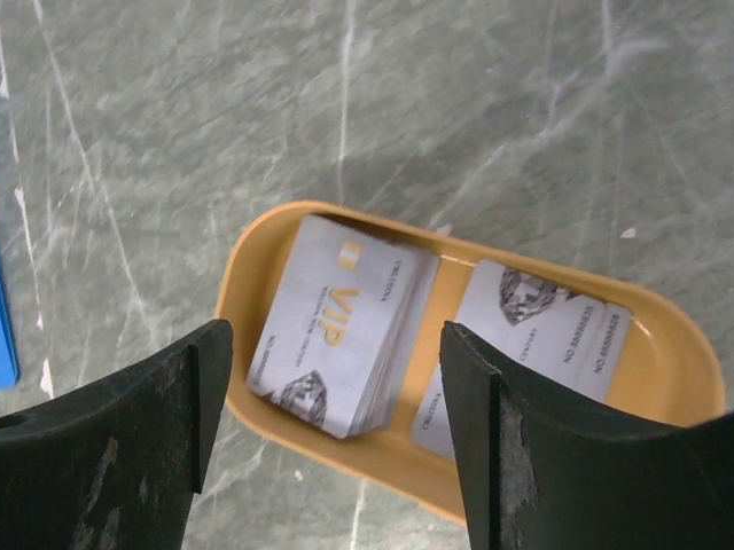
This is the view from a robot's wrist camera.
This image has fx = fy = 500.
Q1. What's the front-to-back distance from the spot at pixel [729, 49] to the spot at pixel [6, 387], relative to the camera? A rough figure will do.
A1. I'd say 12 cm.

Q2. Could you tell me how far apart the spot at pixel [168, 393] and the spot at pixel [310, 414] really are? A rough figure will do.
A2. That's roughly 12 cm.

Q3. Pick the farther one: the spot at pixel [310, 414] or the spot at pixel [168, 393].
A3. The spot at pixel [310, 414] is further away.

